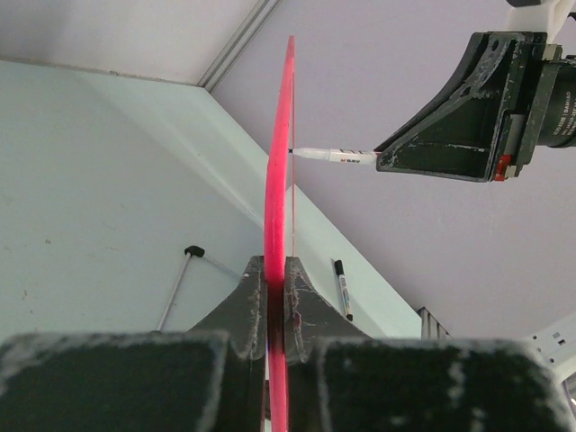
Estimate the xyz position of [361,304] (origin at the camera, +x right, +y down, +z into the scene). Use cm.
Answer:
(13.0, 15.7, 68.8)

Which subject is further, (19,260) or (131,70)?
(131,70)

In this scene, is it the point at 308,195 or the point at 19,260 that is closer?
the point at 19,260

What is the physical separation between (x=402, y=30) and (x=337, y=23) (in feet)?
0.442

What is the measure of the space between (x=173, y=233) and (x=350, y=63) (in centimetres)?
55.9

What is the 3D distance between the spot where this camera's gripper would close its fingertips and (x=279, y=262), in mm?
33

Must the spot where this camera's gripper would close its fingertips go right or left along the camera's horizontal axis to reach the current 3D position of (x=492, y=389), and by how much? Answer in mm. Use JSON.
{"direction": "right", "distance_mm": 20}

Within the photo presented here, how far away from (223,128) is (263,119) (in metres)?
0.124

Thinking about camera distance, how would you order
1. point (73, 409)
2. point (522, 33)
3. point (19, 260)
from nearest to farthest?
1. point (73, 409)
2. point (522, 33)
3. point (19, 260)

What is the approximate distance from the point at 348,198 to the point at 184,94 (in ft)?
1.371

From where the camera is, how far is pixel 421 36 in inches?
29.97

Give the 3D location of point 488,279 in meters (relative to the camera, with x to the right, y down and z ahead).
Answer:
(0.428, 0.136, 0.830)

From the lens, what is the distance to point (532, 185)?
0.763m

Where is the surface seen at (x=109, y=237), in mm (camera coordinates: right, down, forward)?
(-181, 21, 388)

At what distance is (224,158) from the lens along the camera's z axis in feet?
2.332

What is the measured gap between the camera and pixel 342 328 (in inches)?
3.14

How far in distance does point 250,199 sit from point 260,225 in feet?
0.210

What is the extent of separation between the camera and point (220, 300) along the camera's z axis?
1.439ft

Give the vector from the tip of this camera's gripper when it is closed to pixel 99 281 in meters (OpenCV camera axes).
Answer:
(-0.166, 0.039, 0.195)

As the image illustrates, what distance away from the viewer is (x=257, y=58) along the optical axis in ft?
2.867

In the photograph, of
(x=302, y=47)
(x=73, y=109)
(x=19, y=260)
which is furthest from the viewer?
(x=302, y=47)

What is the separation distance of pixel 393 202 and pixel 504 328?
36.5cm

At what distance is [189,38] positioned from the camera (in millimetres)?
740

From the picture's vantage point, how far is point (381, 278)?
0.850m

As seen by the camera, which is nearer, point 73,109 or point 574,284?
point 73,109

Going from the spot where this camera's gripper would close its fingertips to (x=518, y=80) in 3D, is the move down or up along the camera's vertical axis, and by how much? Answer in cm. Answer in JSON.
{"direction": "up", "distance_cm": 10.9}

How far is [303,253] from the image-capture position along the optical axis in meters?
0.668
